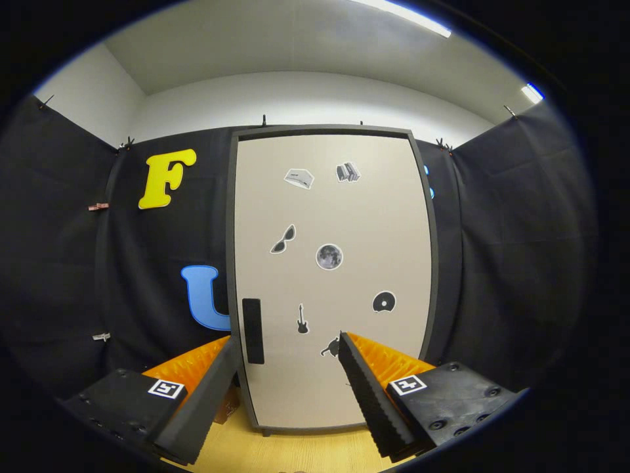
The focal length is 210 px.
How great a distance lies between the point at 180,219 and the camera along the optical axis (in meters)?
0.762

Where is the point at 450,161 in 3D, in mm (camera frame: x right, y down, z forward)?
(780, -488, 971)

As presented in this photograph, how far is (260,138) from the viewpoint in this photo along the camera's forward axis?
15.01 inches

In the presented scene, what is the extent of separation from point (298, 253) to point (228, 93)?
127.9cm

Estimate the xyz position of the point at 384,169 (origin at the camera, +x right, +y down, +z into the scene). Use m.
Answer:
(0.132, -0.143, 0.369)

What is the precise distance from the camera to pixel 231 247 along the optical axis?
34.8cm

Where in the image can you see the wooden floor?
(283, 453)

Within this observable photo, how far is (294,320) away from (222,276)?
530 millimetres

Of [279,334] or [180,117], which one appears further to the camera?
[180,117]

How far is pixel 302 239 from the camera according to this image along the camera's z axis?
13.90 inches

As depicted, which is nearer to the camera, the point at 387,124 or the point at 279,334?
the point at 279,334

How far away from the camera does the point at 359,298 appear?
0.340 metres

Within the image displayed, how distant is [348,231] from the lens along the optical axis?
35.5 cm

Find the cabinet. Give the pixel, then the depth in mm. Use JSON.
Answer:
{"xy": [333, 276], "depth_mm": 346}

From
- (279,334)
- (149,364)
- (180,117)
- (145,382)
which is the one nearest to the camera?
(145,382)

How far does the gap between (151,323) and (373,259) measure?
0.926 meters

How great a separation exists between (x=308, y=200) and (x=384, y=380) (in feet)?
1.063

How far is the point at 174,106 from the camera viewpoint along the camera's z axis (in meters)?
0.866

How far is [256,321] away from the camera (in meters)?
0.329
